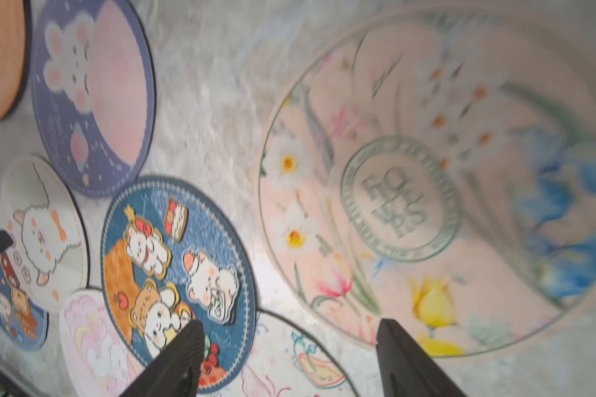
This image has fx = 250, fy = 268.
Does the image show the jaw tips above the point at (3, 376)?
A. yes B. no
A

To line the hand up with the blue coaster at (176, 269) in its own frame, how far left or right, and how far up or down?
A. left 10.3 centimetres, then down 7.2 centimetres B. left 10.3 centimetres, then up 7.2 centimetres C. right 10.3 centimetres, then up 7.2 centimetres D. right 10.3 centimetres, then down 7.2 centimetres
A

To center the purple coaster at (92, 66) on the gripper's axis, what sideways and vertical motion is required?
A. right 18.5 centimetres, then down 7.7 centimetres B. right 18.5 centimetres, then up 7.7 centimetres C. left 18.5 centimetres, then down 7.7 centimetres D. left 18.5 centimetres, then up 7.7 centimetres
D

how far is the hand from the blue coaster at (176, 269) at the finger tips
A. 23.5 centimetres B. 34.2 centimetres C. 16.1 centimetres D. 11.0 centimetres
C

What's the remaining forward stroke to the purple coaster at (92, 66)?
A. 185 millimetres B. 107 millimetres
A

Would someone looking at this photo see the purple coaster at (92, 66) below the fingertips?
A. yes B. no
B

